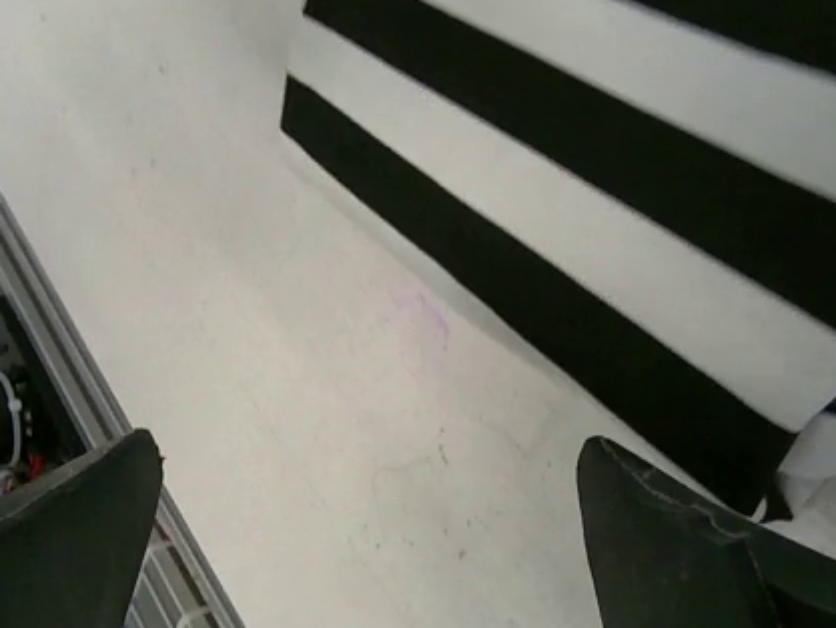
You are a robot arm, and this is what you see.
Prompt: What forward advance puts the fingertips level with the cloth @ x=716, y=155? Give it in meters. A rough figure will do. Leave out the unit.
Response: 0.05

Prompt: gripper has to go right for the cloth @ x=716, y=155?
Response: Yep

